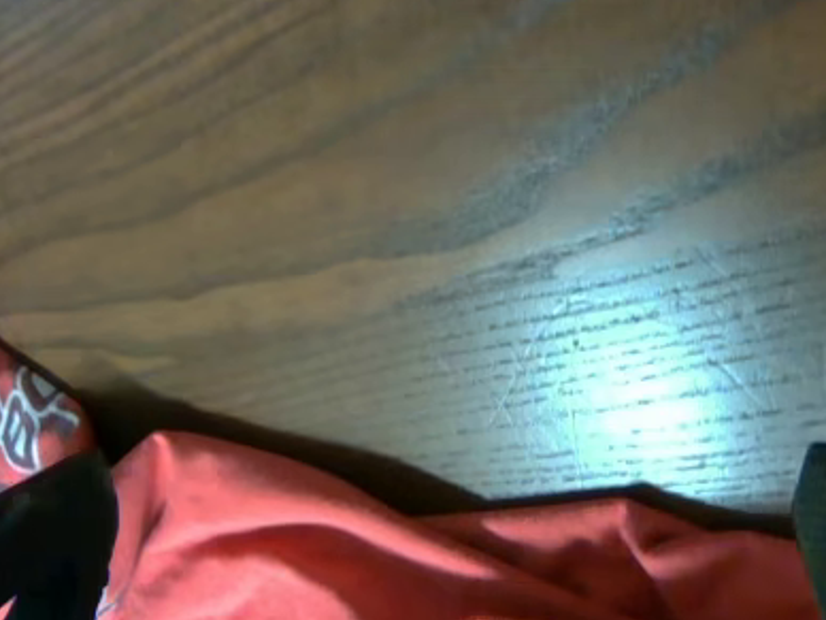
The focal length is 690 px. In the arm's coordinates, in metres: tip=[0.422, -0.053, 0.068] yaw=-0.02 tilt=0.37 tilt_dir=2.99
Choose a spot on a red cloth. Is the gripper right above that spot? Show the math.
Red cloth: pixel (265, 550)
Spot straight below the gripper: (572, 282)
Error right in the image ~ -0.091 m
Error up in the image ~ -0.107 m
Image right, in the arm's axes = (cos(yaw), sin(yaw)) = (cos(-0.02), sin(-0.02)) = (1.000, -0.020)
Image up, in the arm's axes = (-sin(yaw), cos(yaw)) = (0.020, 1.000)
Move = error right * image right + error up * image up = -0.091 * (1.000, -0.020) + (-0.107) * (0.020, 1.000) = (-0.093, -0.105) m
New position = tip + move = (0.422, -0.053) + (-0.093, -0.105) = (0.329, -0.158) m
Length of the move = sqrt((-0.093)**2 + (-0.105)**2) = 0.140 m
Lined up (within 0.02 m)? 0.140 >= 0.02, so no
